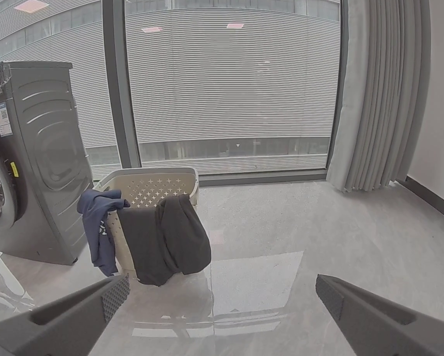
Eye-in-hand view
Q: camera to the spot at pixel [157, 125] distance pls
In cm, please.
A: 126.9 centimeters
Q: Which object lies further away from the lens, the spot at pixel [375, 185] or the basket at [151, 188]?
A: The spot at pixel [375, 185]
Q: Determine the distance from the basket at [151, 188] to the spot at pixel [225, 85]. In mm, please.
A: 798 millimeters
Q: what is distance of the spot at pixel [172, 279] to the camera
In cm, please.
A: 71.5 centimeters
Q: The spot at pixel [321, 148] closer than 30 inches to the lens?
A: No
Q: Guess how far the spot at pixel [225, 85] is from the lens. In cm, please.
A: 120.5 centimeters
